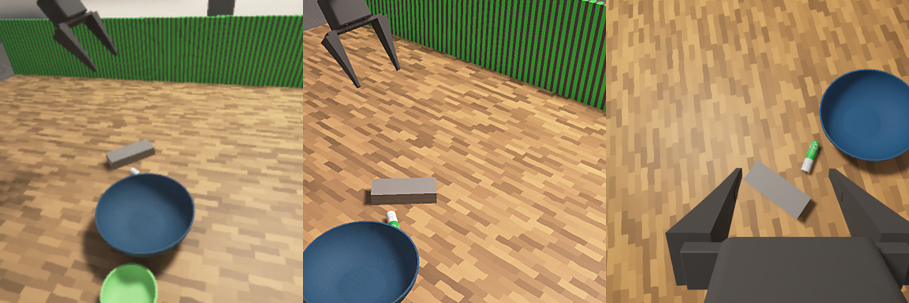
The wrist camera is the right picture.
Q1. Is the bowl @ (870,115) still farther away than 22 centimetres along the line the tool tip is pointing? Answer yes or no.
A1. Yes

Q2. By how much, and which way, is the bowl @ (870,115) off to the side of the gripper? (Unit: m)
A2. 0.197 right

